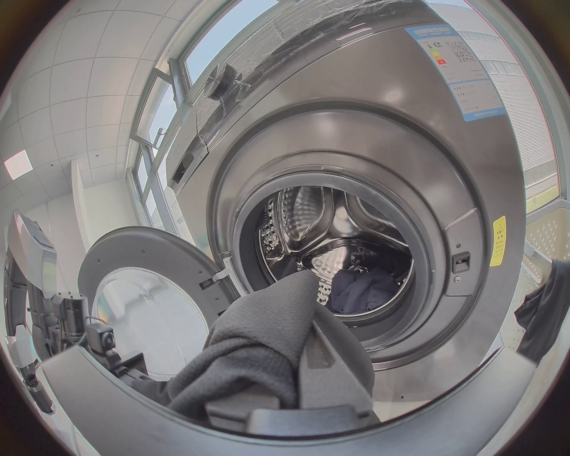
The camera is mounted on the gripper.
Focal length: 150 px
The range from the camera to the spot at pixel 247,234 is 10.8 inches.
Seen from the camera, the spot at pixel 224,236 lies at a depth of 11.6 inches.
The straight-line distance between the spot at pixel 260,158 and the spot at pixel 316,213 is 12.8 inches.
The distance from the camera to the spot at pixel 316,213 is 19.2 inches.
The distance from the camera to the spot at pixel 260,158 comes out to 7.7 inches.
